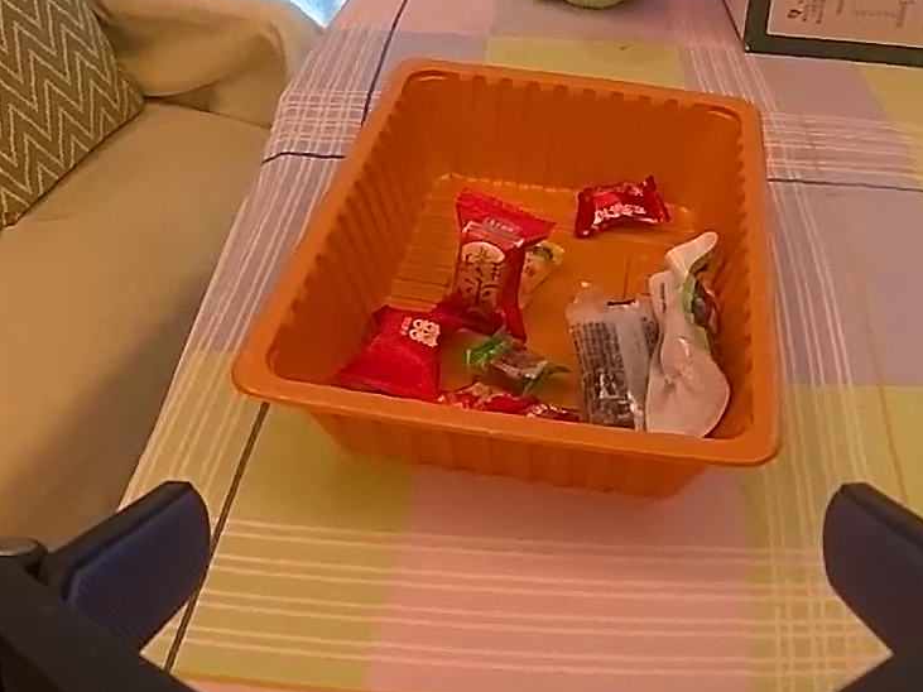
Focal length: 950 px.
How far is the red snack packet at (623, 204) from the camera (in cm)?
55.9
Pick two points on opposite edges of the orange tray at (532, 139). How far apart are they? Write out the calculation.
Actual size ≈ 21.3 cm
Edges: (299, 247), (772, 306)
Size in the image = √((772 - 299)² + (306 - 247)²) = 477 px
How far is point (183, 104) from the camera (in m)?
1.27
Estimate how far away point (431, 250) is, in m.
0.52
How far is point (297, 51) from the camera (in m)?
1.17
